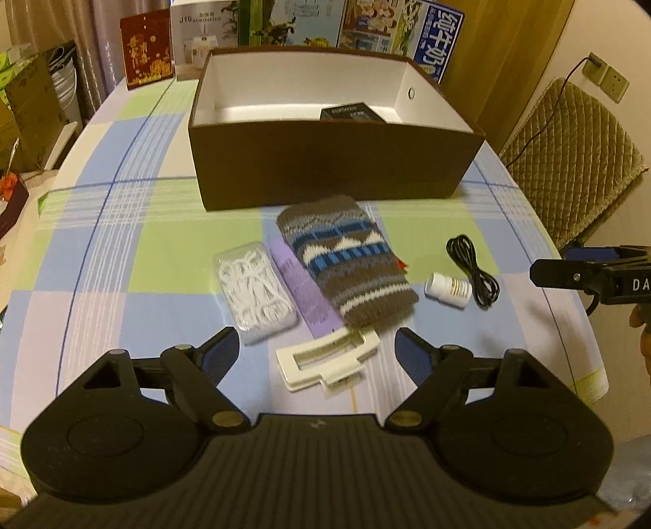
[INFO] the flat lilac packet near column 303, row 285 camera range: 27.5 centimetres
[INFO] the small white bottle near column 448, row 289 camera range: 29.2 centimetres
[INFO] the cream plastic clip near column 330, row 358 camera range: 26.0 centimetres
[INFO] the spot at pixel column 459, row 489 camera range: 3.7 centimetres
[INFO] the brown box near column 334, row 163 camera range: 31.6 centimetres
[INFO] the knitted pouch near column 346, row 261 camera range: 25.9 centimetres
